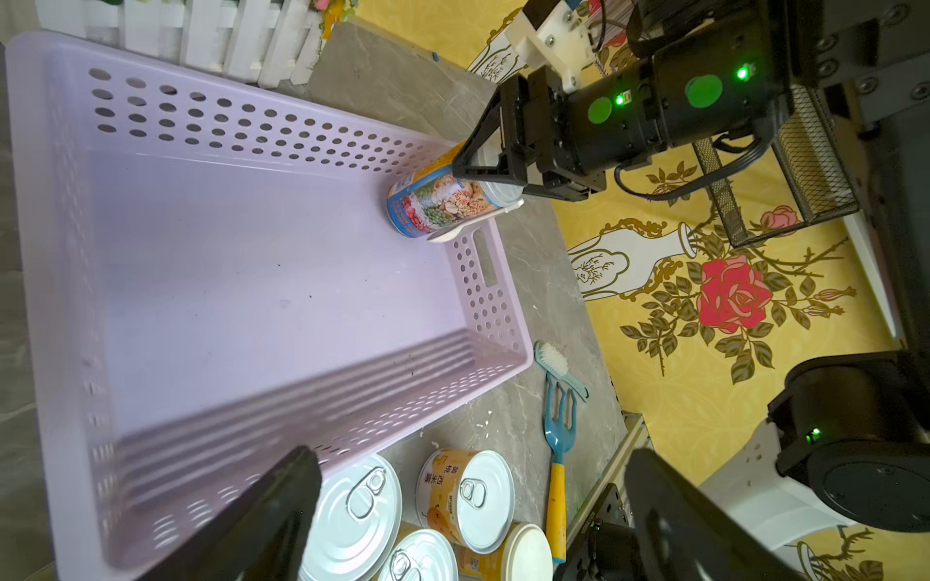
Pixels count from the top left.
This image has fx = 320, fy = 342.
Q1. Give the lateral move that would center the gripper on the floral-print can at pixel 434,200. No need to be exact. Answer in a sentence.
A1. Laterally, the floral-print can at pixel 434,200 lies away from the gripper tips by 3 centimetres to the left.

Q2. Give the lateral move that would center the gripper on the yellow handle at pixel 557,481. No need to be exact. Answer in a sentence.
A2. Laterally, the yellow handle at pixel 557,481 lies away from the gripper tips by 12 centimetres to the right.

Q3. Let me know the depth of the yellow handle at pixel 557,481. No need to be exact. Answer in a sentence.
A3. Along the camera's viewing axis, the yellow handle at pixel 557,481 is 44 centimetres out.

Q4. What's the vertical misalignment between the gripper heading and the floral-print can at pixel 434,200, seen in the wrist cam? No need to be exact. Answer in a sentence.
A4. On the wrist cam picture, the floral-print can at pixel 434,200 is away from where the fingers aim, vertically, by 1 centimetre up.

Q5. how much further does the gripper need to advance to be level with the floral-print can at pixel 434,200
No need to be exact. Answer in a sentence.
A5. Only counting the approach direction, the floral-print can at pixel 434,200 is forward of the fingertip plane by 26 centimetres.

